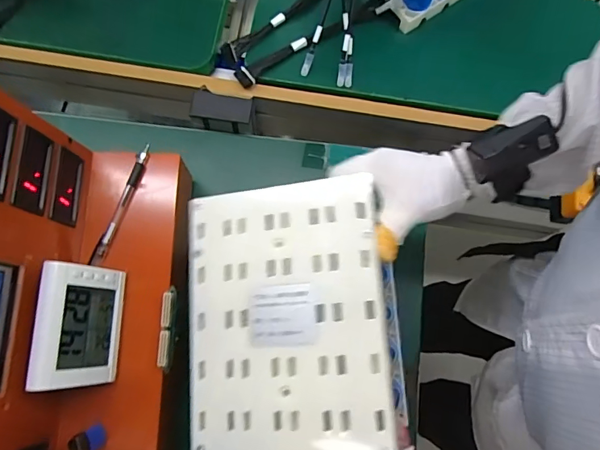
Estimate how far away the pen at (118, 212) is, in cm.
50.5
